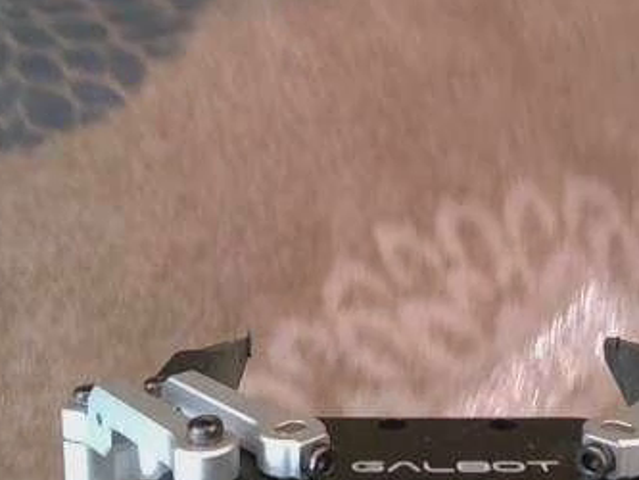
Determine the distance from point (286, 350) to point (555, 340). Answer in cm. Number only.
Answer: 15.8
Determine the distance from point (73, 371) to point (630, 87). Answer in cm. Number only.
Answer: 43.1
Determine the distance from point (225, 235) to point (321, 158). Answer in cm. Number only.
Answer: 8.8
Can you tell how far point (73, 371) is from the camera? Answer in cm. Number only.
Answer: 45.7
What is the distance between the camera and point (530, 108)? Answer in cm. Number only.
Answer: 53.9
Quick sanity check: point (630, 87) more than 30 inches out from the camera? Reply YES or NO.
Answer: NO
